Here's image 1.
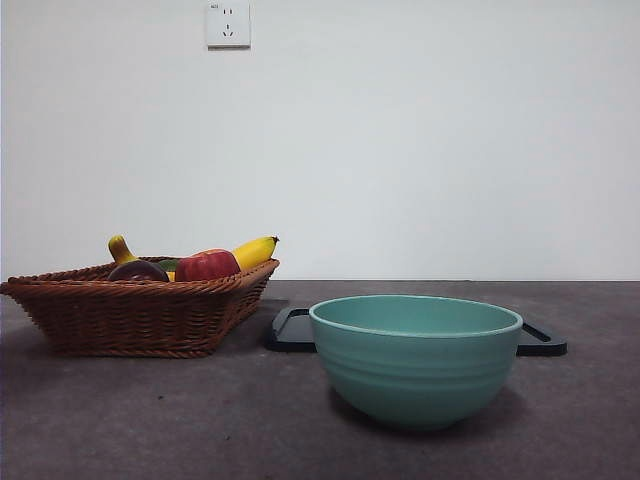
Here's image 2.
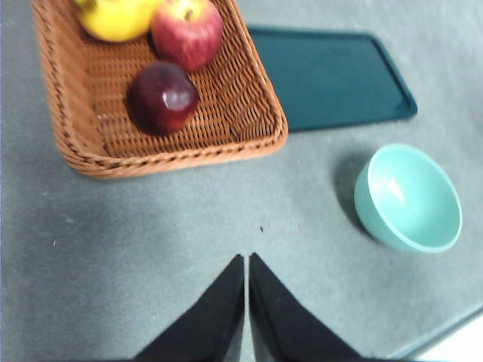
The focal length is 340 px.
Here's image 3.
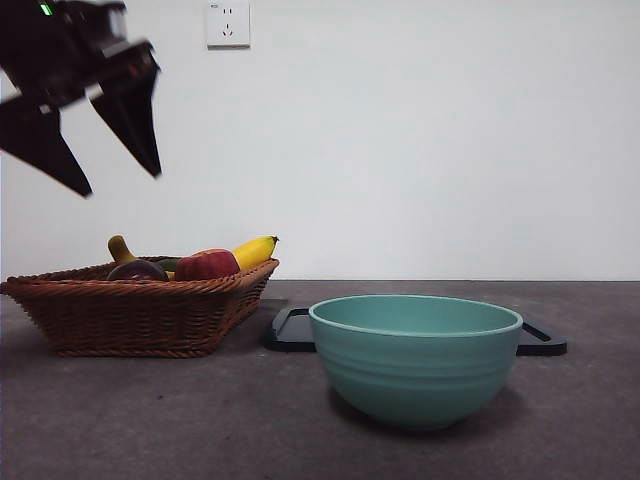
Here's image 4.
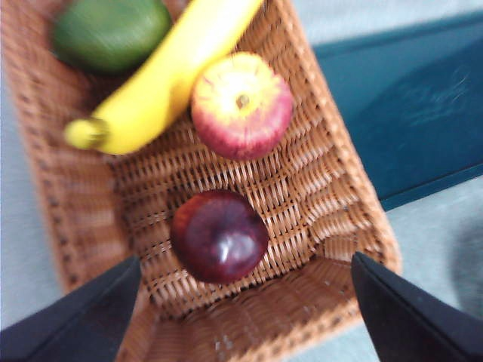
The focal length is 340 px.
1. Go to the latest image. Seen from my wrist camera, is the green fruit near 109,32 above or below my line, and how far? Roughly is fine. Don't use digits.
Up: three inches
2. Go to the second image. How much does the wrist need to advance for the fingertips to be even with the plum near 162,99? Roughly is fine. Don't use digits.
Seven inches
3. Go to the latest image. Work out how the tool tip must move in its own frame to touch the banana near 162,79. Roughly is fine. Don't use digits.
Left: two inches, up: two inches, forward: five inches
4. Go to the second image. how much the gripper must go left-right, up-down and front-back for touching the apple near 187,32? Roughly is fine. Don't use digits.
Left: two inches, up: four inches, forward: ten inches
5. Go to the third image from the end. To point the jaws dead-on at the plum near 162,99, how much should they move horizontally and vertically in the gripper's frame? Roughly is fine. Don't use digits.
Left: three inches, up: one inch
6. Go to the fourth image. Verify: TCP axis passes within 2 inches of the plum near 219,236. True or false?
True
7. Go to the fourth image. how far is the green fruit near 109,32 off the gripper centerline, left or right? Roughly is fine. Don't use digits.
Left: four inches
